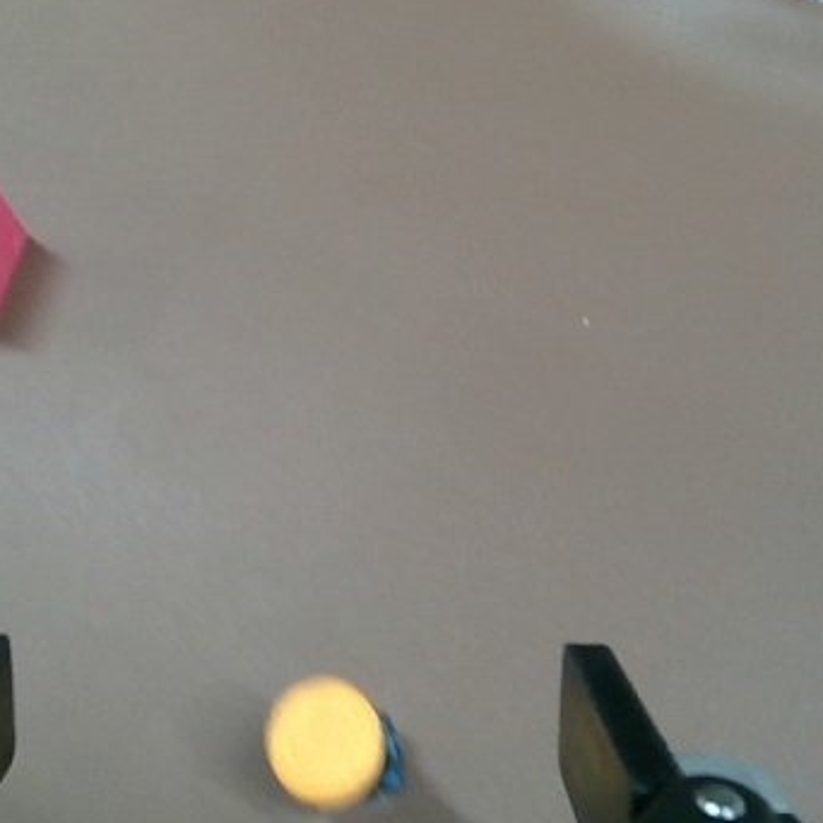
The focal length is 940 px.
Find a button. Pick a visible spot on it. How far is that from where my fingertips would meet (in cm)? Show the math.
Where the fingertips would meet: at (288, 695), depth ≈ 16.4 cm
Button: at (326, 742), depth ≈ 30.3 cm
Forward = object depth - fingertip depth = 30.3 - 16.4 = 13.9 cm
Right of the fingertips ≈ 0.4 cm
Down from the fingertips ≈ 6.8 cm
Distance = √(forward² + right² + down²) = √(13.9² + 0.4² + 6.8²) = 15.5 cm
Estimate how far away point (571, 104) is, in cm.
53.6
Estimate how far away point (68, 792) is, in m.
0.381
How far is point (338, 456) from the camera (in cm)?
44.3
